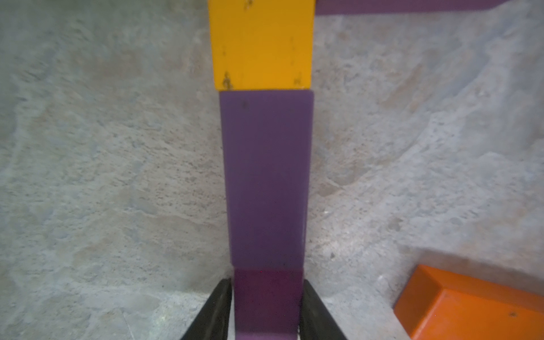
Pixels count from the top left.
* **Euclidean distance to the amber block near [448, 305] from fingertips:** 7.8 cm
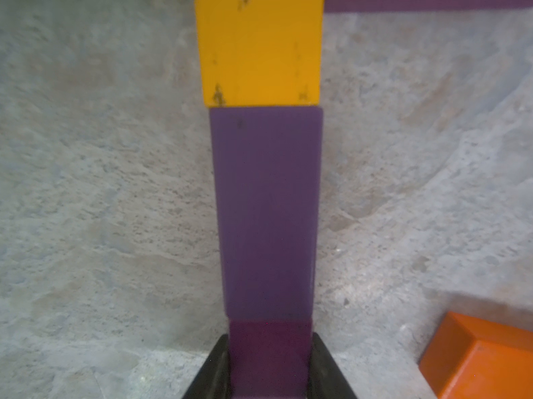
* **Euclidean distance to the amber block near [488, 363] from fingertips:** 7.9 cm
